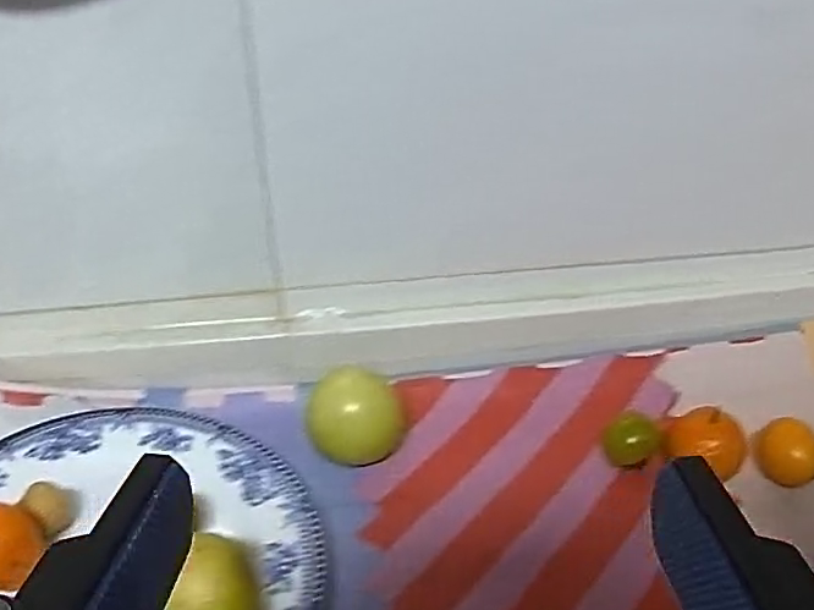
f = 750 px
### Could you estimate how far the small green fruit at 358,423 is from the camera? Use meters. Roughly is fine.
0.35 m.

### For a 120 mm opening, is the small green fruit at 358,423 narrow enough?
Yes

